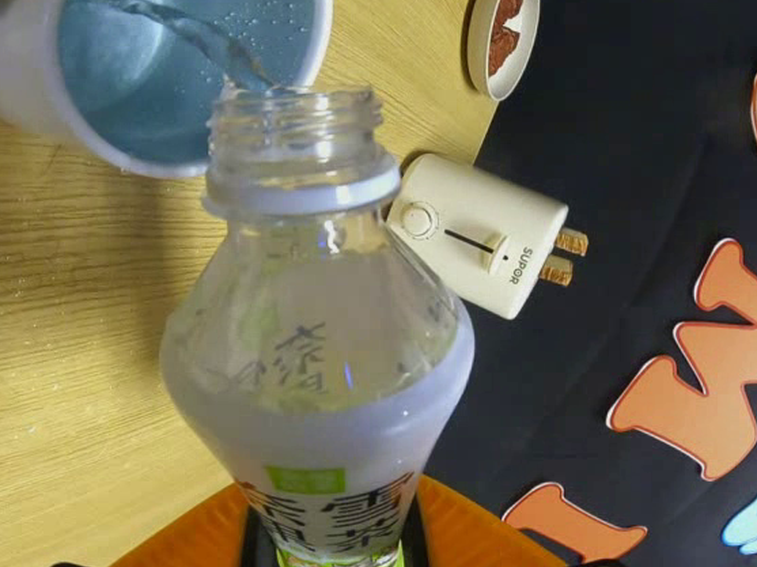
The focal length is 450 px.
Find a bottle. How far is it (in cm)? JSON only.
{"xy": [317, 333], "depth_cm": 6.6}
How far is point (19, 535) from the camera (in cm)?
22.6
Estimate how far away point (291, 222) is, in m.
0.064
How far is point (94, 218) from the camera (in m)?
0.195
